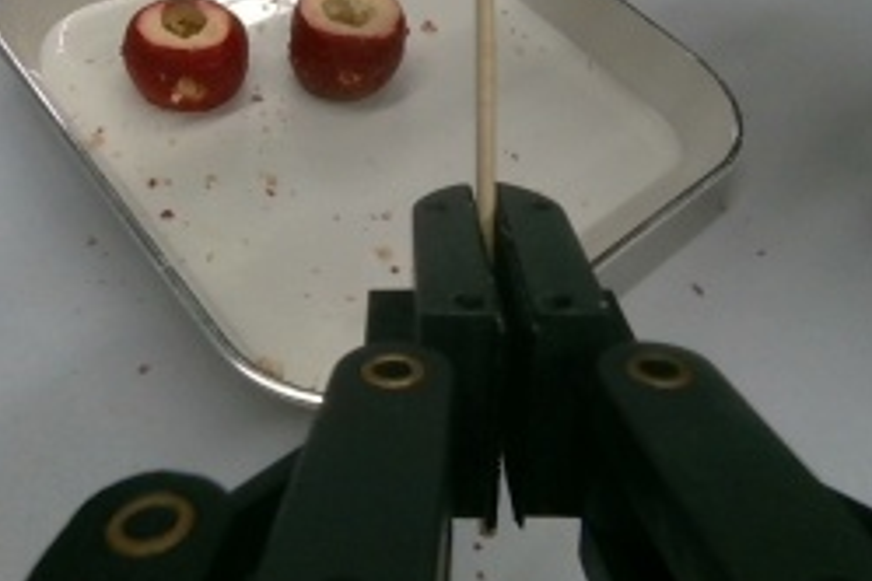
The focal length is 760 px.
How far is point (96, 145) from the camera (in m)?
0.176
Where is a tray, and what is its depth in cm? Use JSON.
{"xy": [260, 190], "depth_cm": 17.5}
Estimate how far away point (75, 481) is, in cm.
13.3
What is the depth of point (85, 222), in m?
0.166
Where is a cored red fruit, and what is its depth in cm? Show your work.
Pixel: (183, 33)
Opposite edges: (124, 54), (246, 54)
Size in pixels = 246 - 124 = 122 px
True size ≈ 2.8 cm
Distance from the camera = focal length · true size / size in pixels = 760 · 2.8 / 122 = 17.4 cm
